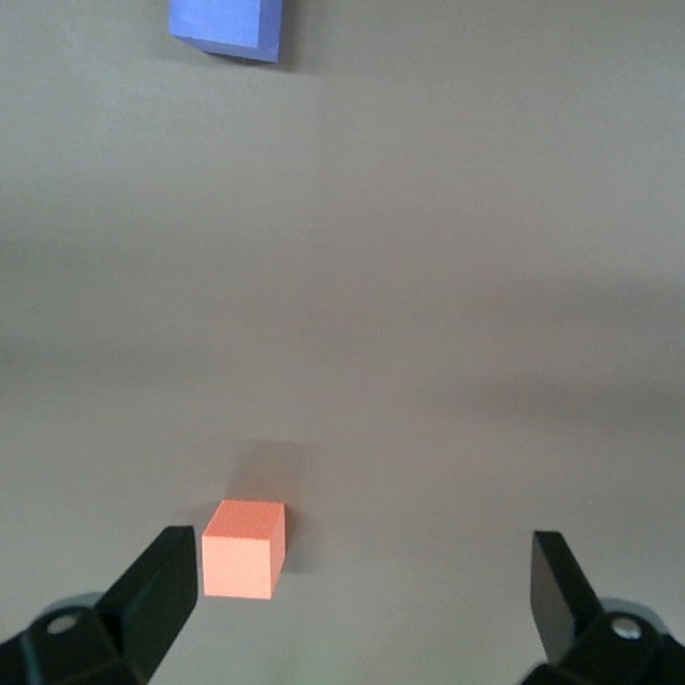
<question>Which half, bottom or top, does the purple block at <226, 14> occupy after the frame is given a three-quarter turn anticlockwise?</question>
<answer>Top.</answer>
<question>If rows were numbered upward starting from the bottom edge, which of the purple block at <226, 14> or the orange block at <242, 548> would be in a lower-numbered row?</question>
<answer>The orange block.</answer>
